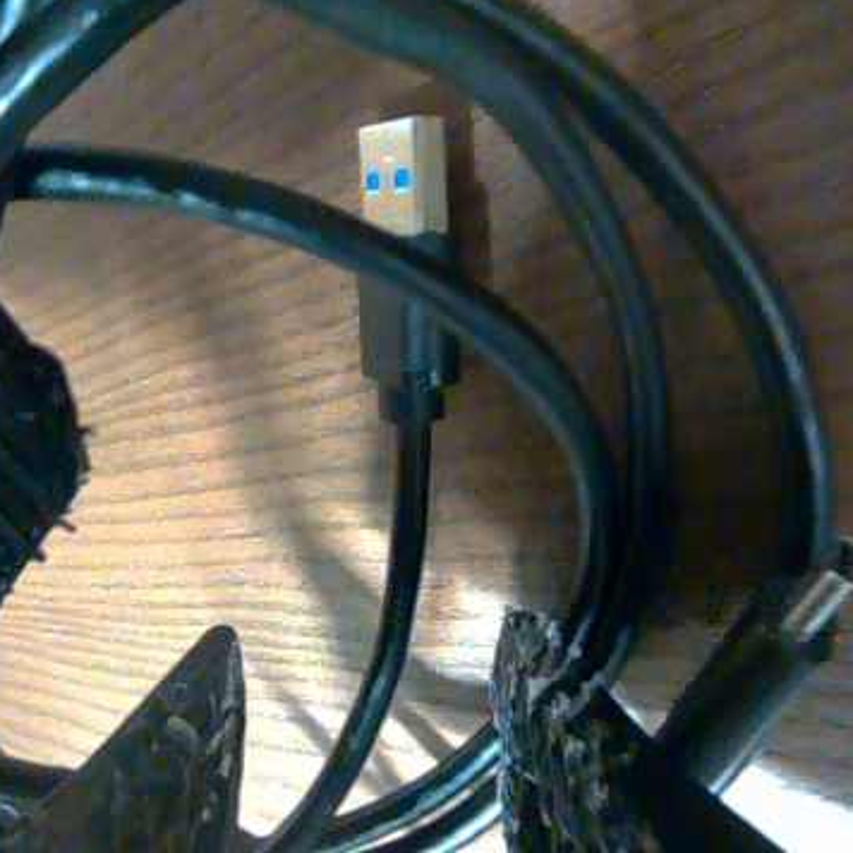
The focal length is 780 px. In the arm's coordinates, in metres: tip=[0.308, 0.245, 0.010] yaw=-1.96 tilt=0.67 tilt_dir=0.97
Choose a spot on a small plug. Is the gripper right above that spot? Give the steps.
Small plug: pixel (815, 600)
Where the gripper would land: (415, 651)
Error right in the image ≈ 0.045 m
Error up in the image ≈ 0.028 m
Image right, in the arm's axes = (cos(yaw), sin(yaw)) = (cos(-1.96), sin(-1.96)) = (-0.379, -0.925)
Image up, in the arm's axes = (-sin(yaw), cos(yaw)) = (0.925, -0.379)
Move = error right * image right + error up * image up = 0.045 * (-0.379, -0.925) + 0.028 * (0.925, -0.379) = (0.009, -0.052) m
New position = tip + move = (0.308, 0.245) + (0.009, -0.052) = (0.317, 0.193) m
Length of the move = sqrt(0.009^2 + (-0.052)^2) = 0.053 m
Lined up (within 0.02 m)? 0.053 >= 0.02, so no
